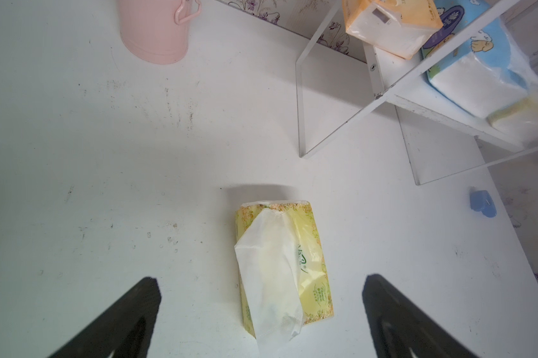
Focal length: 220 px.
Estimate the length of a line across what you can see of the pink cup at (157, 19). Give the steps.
True size ≈ 9.0 cm
Edges: (119, 19), (190, 19)
Apparent size = 190 − 119 = 71 px
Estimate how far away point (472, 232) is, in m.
0.475
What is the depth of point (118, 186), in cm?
24.2
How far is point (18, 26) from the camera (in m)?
0.260
